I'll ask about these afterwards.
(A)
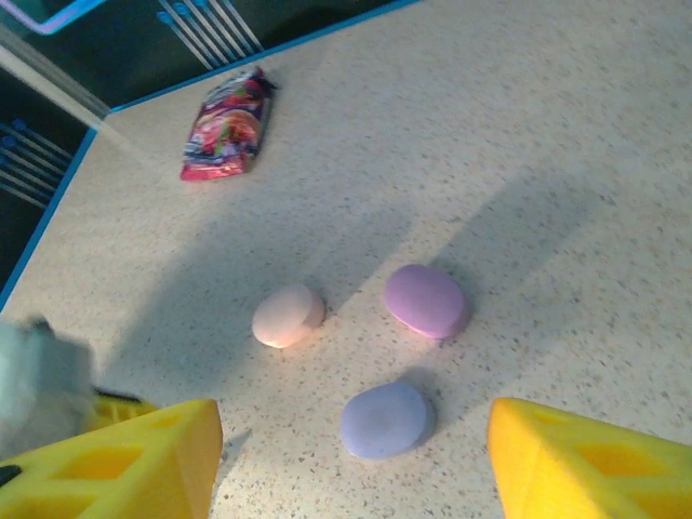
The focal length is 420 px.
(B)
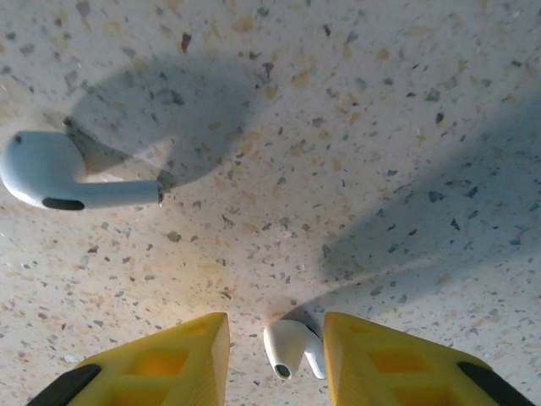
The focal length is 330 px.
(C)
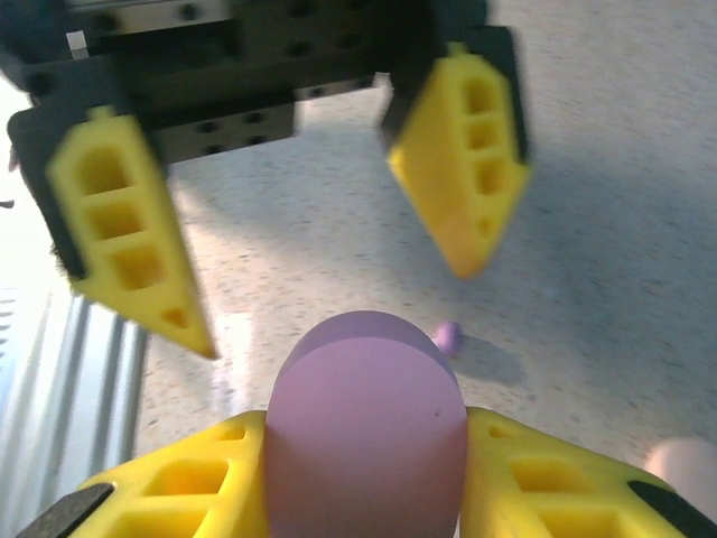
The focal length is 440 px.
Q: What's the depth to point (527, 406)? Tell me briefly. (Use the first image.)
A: I'd say 8.3 centimetres.
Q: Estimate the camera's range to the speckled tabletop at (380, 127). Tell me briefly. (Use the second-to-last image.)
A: I'd estimate 7.8 centimetres.
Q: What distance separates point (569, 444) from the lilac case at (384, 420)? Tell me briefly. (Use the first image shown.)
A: They're about 19.8 centimetres apart.
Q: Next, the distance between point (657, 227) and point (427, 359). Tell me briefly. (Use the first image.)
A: 16.1 centimetres
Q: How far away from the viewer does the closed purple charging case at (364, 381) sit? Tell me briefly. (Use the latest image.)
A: Its depth is about 8.1 centimetres.
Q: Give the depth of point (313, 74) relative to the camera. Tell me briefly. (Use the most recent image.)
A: 14.4 centimetres from the camera.
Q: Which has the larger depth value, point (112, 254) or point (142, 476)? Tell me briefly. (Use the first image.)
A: Point (112, 254) is the more distant one.
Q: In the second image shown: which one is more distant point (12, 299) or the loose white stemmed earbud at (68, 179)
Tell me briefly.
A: point (12, 299)
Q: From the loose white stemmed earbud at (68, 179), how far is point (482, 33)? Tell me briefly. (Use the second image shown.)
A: Somewhere around 9.4 centimetres.
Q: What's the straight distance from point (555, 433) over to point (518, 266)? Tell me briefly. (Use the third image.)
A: Looks like 11.1 centimetres.
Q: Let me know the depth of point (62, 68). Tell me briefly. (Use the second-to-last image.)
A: It's roughly 6.9 centimetres from the lens.
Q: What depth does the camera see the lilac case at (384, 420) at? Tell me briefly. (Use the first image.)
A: About 25.5 centimetres.
